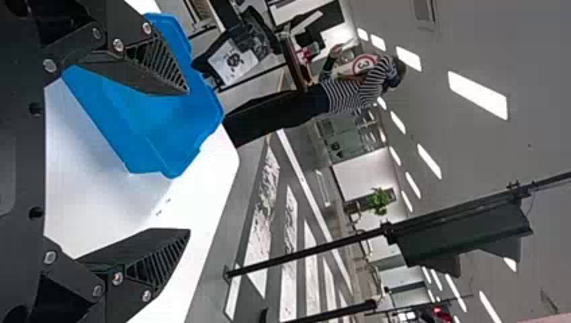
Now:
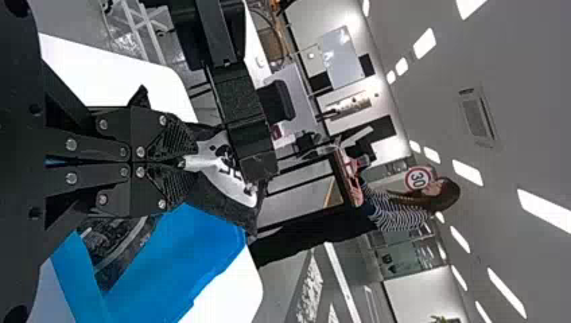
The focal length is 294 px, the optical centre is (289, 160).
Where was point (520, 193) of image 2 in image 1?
[450, 74]
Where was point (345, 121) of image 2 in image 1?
[292, 9]
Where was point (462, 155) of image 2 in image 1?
[405, 41]
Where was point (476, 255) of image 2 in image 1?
[409, 134]
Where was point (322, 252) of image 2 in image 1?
[277, 143]
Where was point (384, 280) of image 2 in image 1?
[333, 165]
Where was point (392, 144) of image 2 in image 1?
[341, 32]
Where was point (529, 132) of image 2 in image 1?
[465, 15]
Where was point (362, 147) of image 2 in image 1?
[312, 34]
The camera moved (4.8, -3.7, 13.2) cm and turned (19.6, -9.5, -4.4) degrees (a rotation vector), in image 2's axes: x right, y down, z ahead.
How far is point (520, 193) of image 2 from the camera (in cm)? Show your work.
Same point in image 1: (450, 74)
Lens distortion: small
With the camera's turn undone = (450, 74) rotated by (-19.6, 9.5, 4.4) degrees = (516, 189)
Disparity in x = 516 − 520 = -4 px, too small to triangulate
Estimated depth ≈ 334.0 cm
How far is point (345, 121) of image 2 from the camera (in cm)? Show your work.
Same point in image 1: (292, 9)
Lens distortion: small
With the camera's turn undone = (292, 9) rotated by (-19.6, 9.5, 4.4) degrees = (346, 122)
Disparity in x = 346 − 345 = 1 px, too small to triangulate
Estimated depth ≈ 633.9 cm
